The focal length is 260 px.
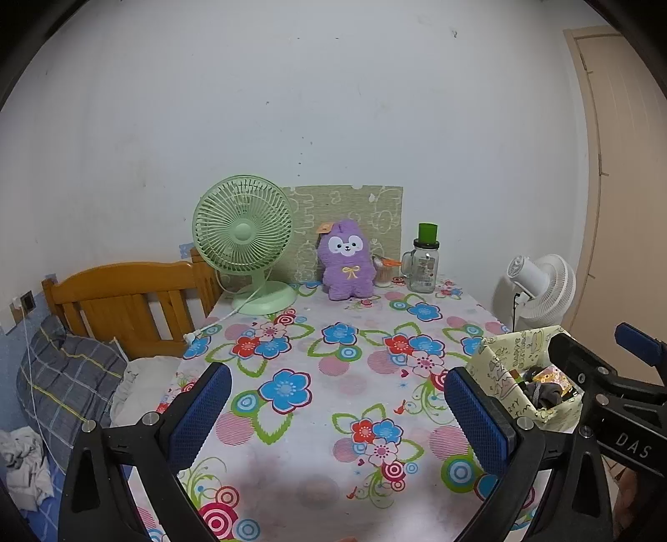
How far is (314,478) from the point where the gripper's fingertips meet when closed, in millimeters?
212

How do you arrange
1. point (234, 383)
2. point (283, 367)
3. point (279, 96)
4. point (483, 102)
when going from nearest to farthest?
point (234, 383) < point (283, 367) < point (279, 96) < point (483, 102)

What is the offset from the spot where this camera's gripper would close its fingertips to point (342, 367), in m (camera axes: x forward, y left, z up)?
(0.295, -0.010, -0.094)

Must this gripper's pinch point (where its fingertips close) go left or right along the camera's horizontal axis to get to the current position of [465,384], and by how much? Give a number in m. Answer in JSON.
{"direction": "right", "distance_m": 0.052}

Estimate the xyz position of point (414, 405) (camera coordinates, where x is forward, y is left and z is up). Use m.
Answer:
(0.339, -0.115, -0.167)

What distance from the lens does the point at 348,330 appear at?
531 millimetres

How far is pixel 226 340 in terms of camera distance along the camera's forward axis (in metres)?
0.494

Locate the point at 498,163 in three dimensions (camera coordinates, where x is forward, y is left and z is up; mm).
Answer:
(687, -570, 451)

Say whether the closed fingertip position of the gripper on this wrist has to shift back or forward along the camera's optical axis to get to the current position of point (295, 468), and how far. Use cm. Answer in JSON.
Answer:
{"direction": "forward", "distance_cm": 12.0}

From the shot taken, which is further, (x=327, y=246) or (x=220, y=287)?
(x=220, y=287)

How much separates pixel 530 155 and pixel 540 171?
8.4cm

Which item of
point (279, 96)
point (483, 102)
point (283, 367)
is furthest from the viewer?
point (483, 102)

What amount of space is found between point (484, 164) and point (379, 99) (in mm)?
411

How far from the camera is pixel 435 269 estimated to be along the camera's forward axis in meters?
0.659

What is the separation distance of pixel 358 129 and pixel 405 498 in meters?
0.795

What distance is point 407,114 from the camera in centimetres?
60.6

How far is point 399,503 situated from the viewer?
0.666 feet

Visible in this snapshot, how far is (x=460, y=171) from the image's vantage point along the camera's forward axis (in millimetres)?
694

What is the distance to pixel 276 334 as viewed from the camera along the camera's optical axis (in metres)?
0.520

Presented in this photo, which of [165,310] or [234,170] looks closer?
[234,170]

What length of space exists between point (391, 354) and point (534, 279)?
0.638 metres

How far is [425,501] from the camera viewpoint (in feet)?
0.652

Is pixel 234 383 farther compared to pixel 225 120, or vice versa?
pixel 225 120

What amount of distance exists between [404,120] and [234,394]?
2.618 feet

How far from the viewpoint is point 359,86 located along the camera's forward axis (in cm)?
55.9

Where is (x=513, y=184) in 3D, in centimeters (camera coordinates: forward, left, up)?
(72.3, -65.6, 39.8)

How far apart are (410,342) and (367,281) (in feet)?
0.747
